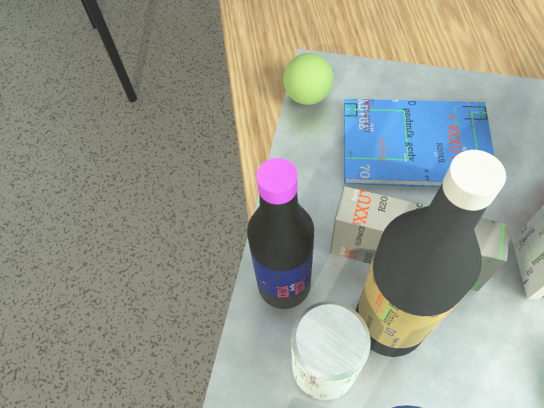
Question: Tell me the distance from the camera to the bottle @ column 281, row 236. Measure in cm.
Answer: About 41.3 cm.

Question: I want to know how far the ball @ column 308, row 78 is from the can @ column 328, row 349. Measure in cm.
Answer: roughly 35.6 cm

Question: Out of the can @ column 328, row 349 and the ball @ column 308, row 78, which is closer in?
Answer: The can, by the look of it.

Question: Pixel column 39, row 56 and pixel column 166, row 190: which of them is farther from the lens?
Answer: Pixel column 39, row 56.

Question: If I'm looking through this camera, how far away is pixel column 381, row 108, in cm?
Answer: Depth: 66.4 cm.

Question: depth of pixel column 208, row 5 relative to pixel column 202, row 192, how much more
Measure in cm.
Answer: Roughly 37.1 cm farther from the camera.

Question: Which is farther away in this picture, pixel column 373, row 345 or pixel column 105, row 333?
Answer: It's pixel column 105, row 333.

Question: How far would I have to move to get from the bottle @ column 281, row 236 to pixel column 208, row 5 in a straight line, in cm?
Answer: About 159.3 cm.

